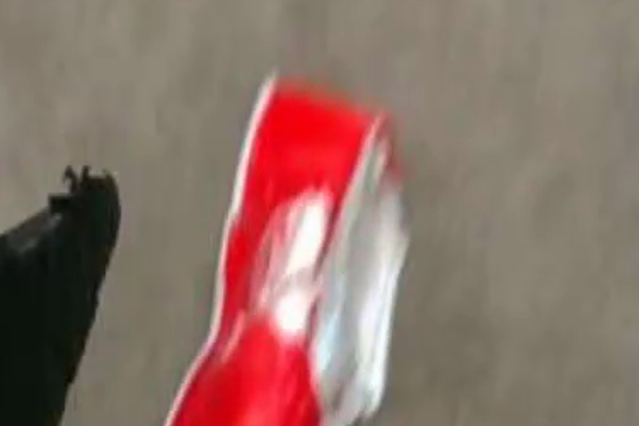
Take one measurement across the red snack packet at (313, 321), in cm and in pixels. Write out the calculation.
Real size ≈ 8.0 cm
Edge pixels: (215, 294), (387, 342)
Apparent size = √((387 - 215)² + (342 - 294)²) = 179 px
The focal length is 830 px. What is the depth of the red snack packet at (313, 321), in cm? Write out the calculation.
Depth = focal length · real size / apparent size = 830 · 8.0 / 179 = 37.1 cm
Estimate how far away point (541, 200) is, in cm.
42.7
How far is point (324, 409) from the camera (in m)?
0.34
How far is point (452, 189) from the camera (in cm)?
42.5
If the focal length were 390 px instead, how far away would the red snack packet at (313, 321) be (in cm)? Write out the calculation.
Depth = focal length · real size / apparent size = 390 · 8.0 / 179 = 17.4 cm
